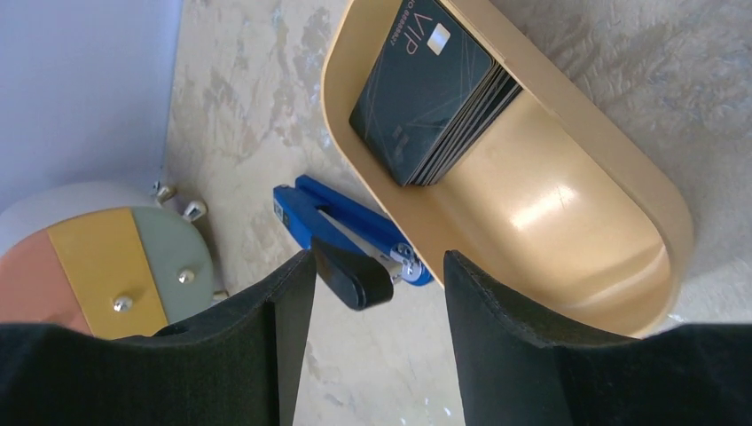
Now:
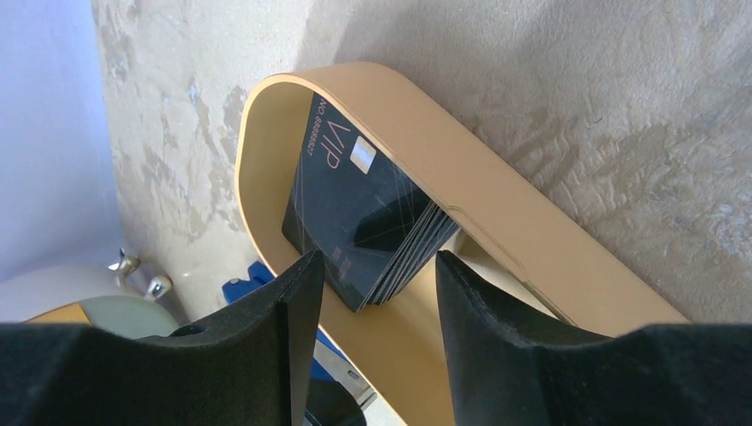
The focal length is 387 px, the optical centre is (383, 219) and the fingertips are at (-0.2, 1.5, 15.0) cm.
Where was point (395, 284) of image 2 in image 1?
[442, 161]
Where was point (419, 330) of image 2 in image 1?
[454, 224]
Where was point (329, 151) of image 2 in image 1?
[410, 39]
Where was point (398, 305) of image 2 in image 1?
[438, 195]
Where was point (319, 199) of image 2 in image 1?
[392, 84]
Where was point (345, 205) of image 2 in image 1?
[414, 86]
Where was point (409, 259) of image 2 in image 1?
[460, 132]
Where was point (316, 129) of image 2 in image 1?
[402, 21]
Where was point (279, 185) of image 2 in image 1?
[354, 83]
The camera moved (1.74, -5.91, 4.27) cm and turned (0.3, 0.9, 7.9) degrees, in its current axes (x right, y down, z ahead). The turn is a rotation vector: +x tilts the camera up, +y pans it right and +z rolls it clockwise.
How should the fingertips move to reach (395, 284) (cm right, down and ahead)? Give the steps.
Match in image 1: (442, 161)
Lens distortion: small
Without the rotation = (442, 161) rotated by (-0.3, -0.9, -7.9) degrees = (427, 156)
Shift in y = 156 − 284 = -128 px
Pixels from centre = 156 − 219 = -63 px
Depth = (focal length × move down − pixels from centre × move ahead) / shift = (387 × (-5.91) − (-63) × 4.27) / (-128) = (-2287.17 − (-269.01)) / (-128) = -2018.16 / (-128) = 15.8 cm
Right of the camera = (x − centre x) × depth / focal length = (395 − 383) × 15.8 / 387 = 0.5 cm
Down from the camera = (y − centre y) × depth / focal length = (284 − 219) × 15.8 / 387 = 2.7 cm
From the fingertips = (right, down, depth) − fingertips = (0.5, 2.7, 15.8) − (-0.2, 1.5, 15.0) = (0.7, 1.2, 0.8) cm
If I closed now, would that point be between the fingertips? maybe
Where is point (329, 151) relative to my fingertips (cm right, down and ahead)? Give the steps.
Match in image 1: (410, 39)
Lens distortion: small
Without the rotation = (410, 39) rotated by (-0.3, -0.9, -7.9) degrees = (379, 40)
Shift in y = 40 − 151 = -111 px
Pixels from centre = 40 − 219 = -179 px
Depth = (focal length × move down − pixels from centre × move ahead) / shift = (387 × (-5.91) − (-179) × 4.27) / (-111) = (-2287.17 − (-764.33)) / (-111) = -1522.84 / (-111) = 13.7 cm
Right of the camera = (x − centre x) × depth / focal length = (329 − 383) × 13.7 / 387 = -1.9 cm
Down from the camera = (y − centre y) × depth / focal length = (151 − 219) × 13.7 / 387 = -2.4 cm
From the fingertips = (right, down, depth) − fingertips = (-1.9, -2.4, 13.7) − (-0.2, 1.5, 15.0) = (-1.7, -3.9, -1.3) cm
If I closed now, would that point be between the fingertips? no
